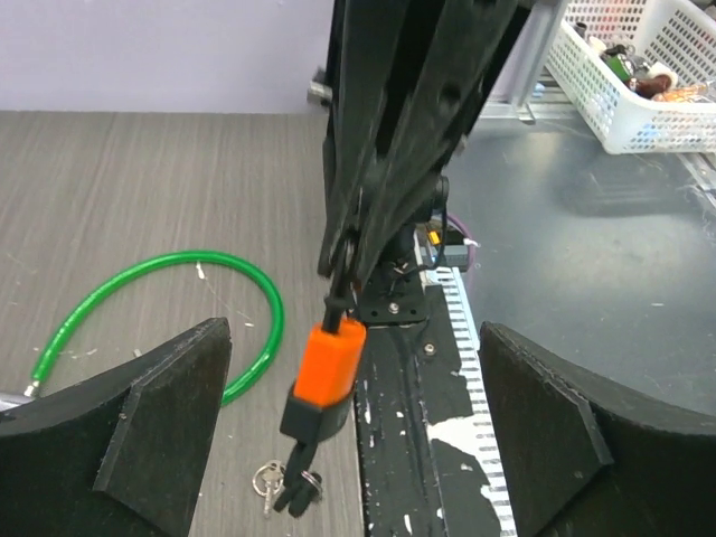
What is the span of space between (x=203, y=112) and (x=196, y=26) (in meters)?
0.13

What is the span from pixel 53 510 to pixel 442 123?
6.11 inches

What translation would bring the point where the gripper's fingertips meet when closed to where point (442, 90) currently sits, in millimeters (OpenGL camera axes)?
(32, 81, -19)

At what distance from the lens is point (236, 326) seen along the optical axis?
18.76 inches

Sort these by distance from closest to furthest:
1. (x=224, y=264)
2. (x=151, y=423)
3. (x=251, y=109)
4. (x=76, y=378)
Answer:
(x=151, y=423), (x=76, y=378), (x=224, y=264), (x=251, y=109)

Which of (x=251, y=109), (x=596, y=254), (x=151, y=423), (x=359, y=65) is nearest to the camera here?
(x=151, y=423)

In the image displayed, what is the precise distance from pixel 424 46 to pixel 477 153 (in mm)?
532

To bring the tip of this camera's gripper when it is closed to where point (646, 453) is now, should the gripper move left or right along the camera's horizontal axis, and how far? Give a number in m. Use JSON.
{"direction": "right", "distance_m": 0.040}

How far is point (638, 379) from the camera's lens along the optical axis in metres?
0.47

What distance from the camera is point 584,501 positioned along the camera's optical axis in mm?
79

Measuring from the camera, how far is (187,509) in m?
0.11

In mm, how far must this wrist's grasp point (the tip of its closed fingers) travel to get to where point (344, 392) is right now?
48

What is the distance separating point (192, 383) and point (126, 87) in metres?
0.69

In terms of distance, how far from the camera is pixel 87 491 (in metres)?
0.07

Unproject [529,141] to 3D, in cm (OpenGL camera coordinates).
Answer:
(25.0, 18.4, -69.9)

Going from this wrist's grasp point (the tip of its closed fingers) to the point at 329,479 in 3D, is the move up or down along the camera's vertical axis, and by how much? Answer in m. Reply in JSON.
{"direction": "down", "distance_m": 0.154}

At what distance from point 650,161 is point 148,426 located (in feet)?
2.55

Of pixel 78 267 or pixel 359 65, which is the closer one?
pixel 359 65

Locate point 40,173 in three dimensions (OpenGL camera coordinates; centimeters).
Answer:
(-38.6, 11.5, -58.7)

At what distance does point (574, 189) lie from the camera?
640 mm

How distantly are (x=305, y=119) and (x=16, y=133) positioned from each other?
0.38 meters

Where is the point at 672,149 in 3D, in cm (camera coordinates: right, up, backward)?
(45.6, 17.3, -69.1)

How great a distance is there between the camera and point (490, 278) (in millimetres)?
536

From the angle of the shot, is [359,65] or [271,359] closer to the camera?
[359,65]

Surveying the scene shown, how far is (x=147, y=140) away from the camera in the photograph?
2.108ft

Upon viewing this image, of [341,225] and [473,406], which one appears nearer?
[341,225]

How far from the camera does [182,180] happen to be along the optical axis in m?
0.60
